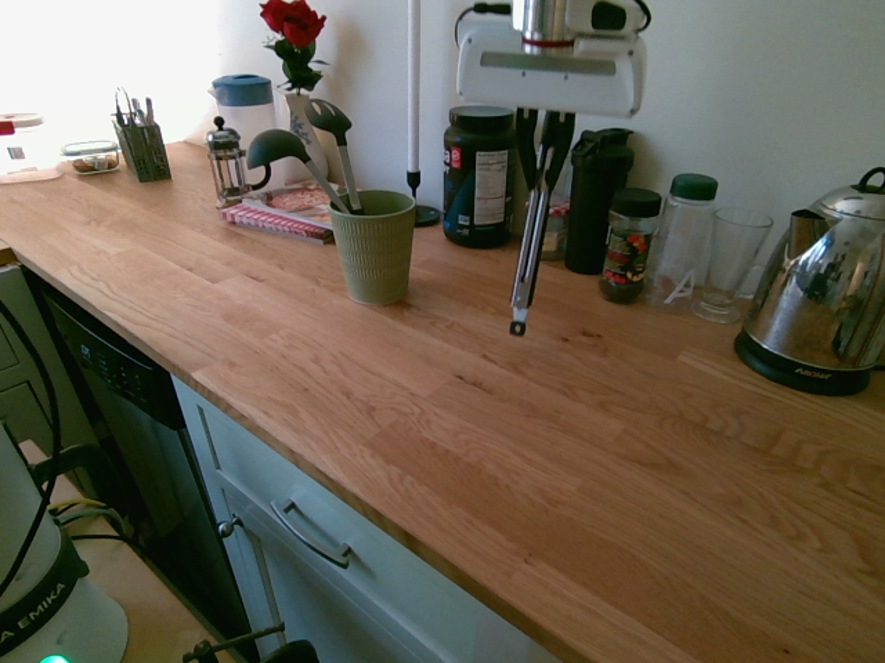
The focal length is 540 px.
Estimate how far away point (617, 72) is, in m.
0.53
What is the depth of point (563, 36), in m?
0.53
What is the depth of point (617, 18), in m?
0.49
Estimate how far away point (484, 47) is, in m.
0.57
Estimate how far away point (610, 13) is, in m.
0.49
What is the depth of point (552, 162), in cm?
61.7
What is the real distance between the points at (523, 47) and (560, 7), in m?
0.06
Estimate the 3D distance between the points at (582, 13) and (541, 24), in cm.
3.8
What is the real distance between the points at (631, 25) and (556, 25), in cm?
6.7
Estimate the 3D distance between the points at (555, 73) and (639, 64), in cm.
8.3
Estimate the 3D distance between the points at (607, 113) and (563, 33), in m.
0.09
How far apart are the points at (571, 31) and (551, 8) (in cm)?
2.8
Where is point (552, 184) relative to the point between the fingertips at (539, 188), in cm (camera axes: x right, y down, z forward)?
1.1, 0.1, -2.1
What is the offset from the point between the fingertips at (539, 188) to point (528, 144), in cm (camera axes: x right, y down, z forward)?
-1.9, -4.0, -3.7
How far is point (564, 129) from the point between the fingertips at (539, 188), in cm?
8.1
